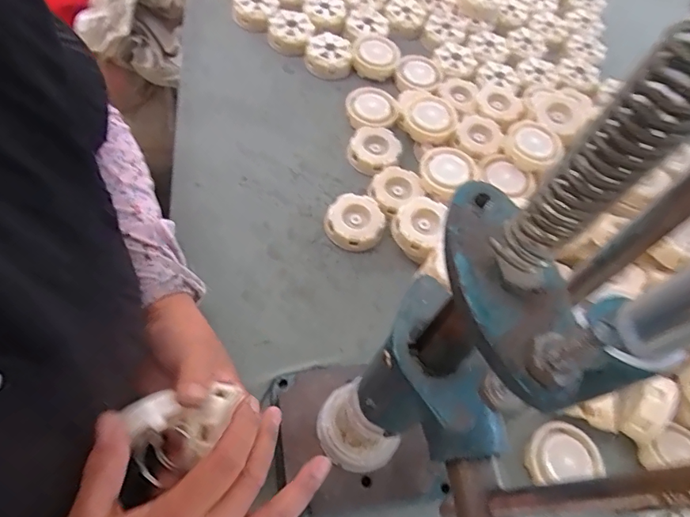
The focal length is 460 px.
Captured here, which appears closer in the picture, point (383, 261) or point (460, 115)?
point (383, 261)

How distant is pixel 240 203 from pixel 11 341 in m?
0.290

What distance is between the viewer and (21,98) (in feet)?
0.843

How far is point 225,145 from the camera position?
1.747ft

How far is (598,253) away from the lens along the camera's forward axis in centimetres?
14.4

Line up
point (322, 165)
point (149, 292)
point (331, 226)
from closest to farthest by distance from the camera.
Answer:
point (149, 292), point (331, 226), point (322, 165)

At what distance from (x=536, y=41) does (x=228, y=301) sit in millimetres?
559

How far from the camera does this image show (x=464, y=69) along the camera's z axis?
0.611m

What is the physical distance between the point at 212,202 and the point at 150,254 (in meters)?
0.124

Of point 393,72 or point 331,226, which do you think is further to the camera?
point 393,72

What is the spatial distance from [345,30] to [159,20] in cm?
34.0

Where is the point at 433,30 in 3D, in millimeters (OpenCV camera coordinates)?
(124, -320, 646)

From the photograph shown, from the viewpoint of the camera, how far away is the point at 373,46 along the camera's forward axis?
60.2 centimetres

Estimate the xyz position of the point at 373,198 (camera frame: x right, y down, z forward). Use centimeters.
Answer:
(3.1, -6.6, 50.7)

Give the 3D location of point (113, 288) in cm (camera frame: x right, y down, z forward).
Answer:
(-15.8, 2.0, 31.5)

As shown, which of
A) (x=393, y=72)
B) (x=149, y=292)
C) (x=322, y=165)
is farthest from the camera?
(x=393, y=72)

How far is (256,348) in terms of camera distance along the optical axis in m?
0.422

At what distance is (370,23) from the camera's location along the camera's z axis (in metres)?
0.629

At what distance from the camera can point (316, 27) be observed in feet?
2.019

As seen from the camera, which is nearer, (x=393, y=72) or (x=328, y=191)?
(x=328, y=191)

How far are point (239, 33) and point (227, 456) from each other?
1.841 feet

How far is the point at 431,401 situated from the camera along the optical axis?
0.636ft

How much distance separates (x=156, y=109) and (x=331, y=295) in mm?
571
